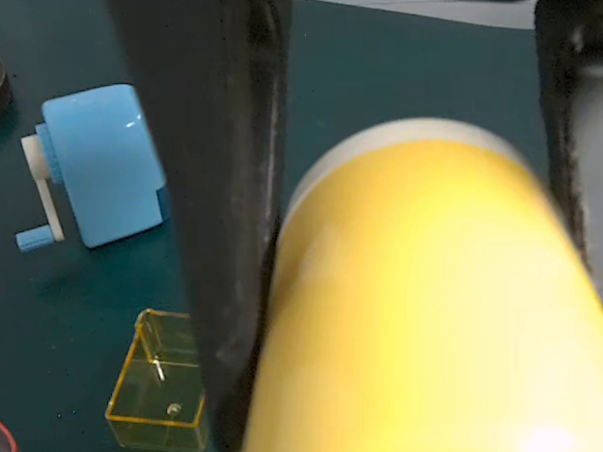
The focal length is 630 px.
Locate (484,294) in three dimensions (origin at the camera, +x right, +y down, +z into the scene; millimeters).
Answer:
(21, 7, 68)

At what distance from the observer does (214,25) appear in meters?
0.068

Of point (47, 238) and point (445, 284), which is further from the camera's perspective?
point (47, 238)

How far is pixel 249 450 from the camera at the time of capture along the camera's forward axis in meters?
0.071

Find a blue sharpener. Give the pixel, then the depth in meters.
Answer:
(101,165), 0.379 meters

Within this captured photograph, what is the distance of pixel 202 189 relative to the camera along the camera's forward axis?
0.245 feet

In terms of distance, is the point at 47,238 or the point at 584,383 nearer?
the point at 584,383

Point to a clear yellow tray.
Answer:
[158,381]

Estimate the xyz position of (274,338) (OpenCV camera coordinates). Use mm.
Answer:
(-3, 13, 79)

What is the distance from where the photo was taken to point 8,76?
22.14 inches

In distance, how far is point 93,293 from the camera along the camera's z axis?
15.63 inches

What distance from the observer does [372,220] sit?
0.263 ft

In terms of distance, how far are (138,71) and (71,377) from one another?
0.316 metres

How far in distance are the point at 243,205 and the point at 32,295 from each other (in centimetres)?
35.7

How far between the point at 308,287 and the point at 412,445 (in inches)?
1.02

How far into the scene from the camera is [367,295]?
71 mm

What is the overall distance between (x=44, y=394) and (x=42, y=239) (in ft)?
0.301

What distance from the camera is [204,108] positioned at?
0.071m
